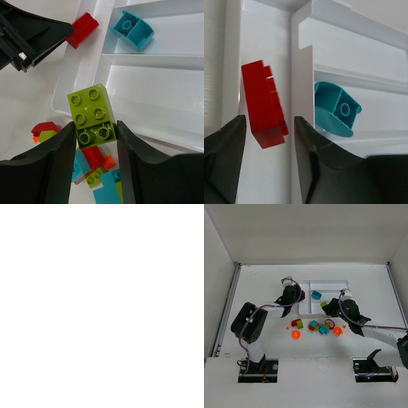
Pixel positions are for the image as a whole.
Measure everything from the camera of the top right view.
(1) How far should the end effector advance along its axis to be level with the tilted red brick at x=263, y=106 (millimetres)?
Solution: 12 mm
